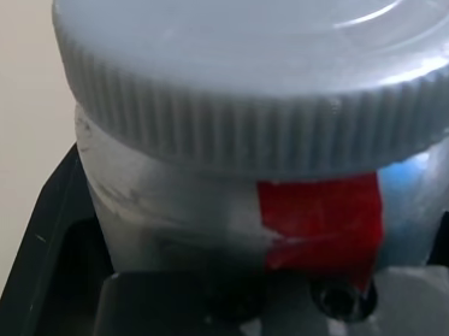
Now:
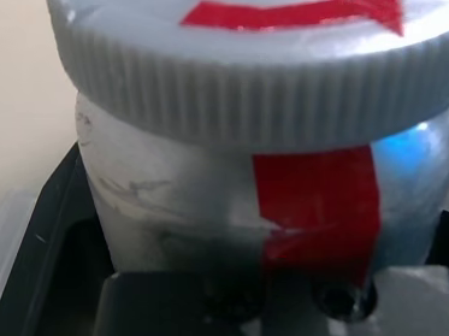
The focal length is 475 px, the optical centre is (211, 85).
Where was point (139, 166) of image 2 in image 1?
moved
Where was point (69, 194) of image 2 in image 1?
on the gripper
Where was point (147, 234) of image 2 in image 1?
on the gripper
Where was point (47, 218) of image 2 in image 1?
on the gripper
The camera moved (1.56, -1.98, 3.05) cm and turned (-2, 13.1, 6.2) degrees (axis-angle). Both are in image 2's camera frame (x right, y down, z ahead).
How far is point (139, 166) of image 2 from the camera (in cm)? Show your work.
Match in image 1: it moved, so can't triangulate
Estimated depth ≈ 6.7 cm
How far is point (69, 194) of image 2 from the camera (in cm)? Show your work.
Match in image 1: it moves with the camera, so can't triangulate
Estimated depth ≈ 8.4 cm
